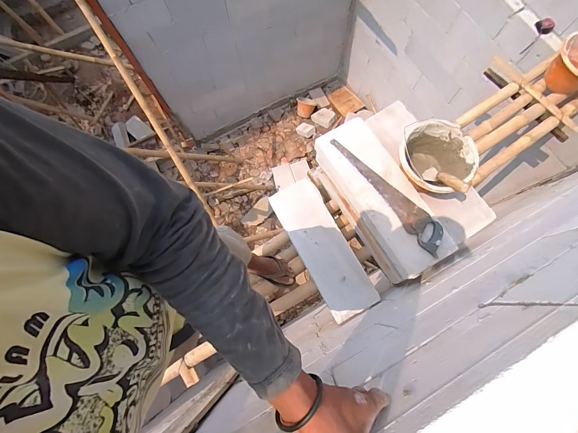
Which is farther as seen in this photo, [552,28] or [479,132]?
[552,28]

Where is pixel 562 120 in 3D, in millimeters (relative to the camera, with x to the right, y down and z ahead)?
(1476, -522, 1627)

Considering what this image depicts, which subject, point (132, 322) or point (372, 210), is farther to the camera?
point (372, 210)

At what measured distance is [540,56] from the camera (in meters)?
1.88

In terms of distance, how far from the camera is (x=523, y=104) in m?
1.62

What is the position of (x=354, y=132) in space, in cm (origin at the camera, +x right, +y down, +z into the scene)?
(24.7, -31.3, 112.5)

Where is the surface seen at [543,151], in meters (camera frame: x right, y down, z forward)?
(1.781, -0.452, 2.105)

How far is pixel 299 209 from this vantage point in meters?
1.33

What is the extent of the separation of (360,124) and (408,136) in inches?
6.87

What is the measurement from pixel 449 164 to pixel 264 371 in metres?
1.10

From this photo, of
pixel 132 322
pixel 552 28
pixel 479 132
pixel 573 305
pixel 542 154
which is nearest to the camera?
pixel 132 322

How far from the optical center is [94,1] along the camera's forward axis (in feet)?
6.84

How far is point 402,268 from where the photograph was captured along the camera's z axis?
1031mm

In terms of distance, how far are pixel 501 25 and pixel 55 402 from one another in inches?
106.64

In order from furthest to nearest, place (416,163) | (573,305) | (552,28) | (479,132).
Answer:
(552,28), (479,132), (416,163), (573,305)

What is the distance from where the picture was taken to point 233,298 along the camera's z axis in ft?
0.93

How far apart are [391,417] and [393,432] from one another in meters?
0.03

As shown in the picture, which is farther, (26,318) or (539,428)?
(539,428)

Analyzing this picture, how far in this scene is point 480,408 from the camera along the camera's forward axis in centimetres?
29.5

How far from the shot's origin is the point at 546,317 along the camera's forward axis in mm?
358

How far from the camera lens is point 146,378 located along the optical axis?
1.113 feet

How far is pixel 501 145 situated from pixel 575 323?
5.557ft

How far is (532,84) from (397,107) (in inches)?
40.43
